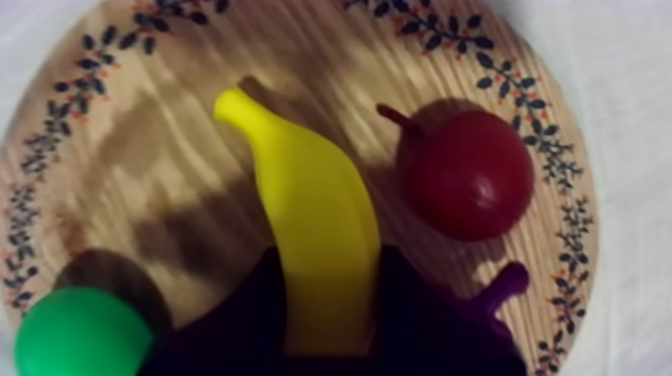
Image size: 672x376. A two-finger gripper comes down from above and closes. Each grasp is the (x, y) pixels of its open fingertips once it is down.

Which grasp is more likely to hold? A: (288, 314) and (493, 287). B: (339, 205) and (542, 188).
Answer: B

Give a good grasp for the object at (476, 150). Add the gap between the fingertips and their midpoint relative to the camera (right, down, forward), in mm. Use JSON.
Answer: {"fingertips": [[423, 251], [479, 88]], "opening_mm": 69, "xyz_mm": [41, -7, 148]}

